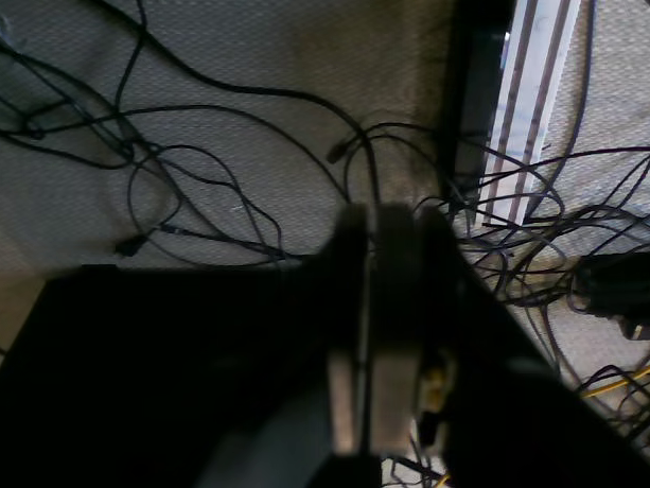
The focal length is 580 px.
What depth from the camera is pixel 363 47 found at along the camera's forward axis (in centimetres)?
61.4

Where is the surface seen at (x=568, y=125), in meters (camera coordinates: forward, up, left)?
(0.647, 0.135, -0.281)

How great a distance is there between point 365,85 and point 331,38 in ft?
0.20

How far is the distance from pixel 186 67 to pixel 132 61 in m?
0.06

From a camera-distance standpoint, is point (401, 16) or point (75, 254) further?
point (75, 254)

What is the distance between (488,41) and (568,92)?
0.14m

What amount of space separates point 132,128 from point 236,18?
0.19m

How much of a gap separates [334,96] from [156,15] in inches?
7.67

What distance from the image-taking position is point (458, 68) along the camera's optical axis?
58.7cm

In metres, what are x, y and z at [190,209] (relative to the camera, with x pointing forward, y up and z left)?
(0.766, 0.042, 0.169)

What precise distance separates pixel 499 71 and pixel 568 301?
419mm

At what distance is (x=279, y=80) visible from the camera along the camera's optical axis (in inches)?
25.48

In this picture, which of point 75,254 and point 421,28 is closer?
point 421,28

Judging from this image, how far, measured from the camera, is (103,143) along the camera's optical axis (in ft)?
2.36

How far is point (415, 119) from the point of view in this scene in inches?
25.95

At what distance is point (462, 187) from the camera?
2.124ft

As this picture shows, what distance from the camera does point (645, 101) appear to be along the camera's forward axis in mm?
632

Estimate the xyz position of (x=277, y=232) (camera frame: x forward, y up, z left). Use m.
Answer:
(0.777, 0.013, 0.060)

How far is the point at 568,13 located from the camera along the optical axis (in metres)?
0.54

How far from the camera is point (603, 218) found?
0.73 m
